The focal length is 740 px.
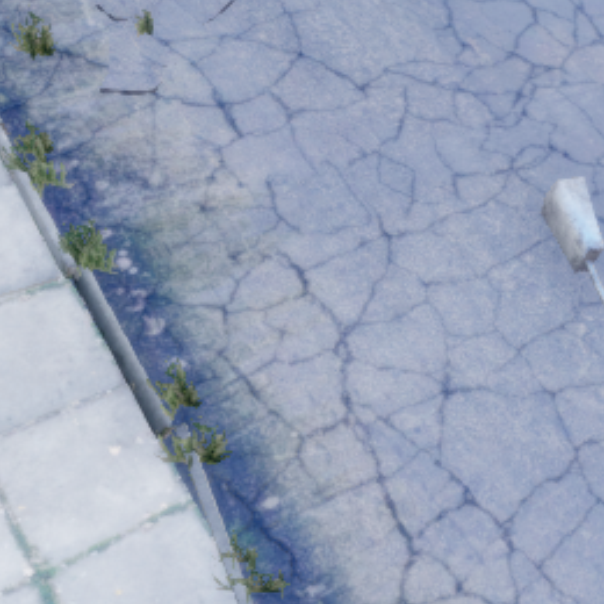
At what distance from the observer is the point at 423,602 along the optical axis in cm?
491

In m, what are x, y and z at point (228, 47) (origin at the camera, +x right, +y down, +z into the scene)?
(-0.61, -2.41, 7.86)

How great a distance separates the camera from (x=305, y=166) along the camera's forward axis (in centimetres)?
710

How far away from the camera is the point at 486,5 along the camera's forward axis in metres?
8.84

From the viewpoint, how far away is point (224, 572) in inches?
196

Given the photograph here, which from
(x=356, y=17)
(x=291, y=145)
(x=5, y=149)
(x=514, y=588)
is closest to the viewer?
(x=514, y=588)

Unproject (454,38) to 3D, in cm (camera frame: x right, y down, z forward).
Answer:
(173, -289, 842)

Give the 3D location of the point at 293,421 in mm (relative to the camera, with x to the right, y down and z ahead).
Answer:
(-32, 908, 5641)

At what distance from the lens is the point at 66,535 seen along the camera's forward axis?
5.08 meters

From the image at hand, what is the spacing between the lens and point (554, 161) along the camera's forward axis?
7.53 metres

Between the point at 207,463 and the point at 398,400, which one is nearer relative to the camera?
the point at 207,463

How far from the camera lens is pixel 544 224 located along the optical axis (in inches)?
276

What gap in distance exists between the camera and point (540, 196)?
23.7 ft

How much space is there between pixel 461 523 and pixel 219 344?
2288 millimetres

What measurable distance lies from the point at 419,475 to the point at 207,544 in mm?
1567

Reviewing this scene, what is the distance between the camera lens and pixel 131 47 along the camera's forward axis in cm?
764

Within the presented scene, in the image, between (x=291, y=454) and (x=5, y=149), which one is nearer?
(x=291, y=454)

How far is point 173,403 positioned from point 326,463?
3.78 feet

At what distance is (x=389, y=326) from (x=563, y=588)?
2.51 metres

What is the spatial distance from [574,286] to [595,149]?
76.2 inches

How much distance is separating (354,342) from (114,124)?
9.41 ft

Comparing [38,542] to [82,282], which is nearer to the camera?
[38,542]

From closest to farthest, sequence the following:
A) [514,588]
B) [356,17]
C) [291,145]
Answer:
[514,588] < [291,145] < [356,17]
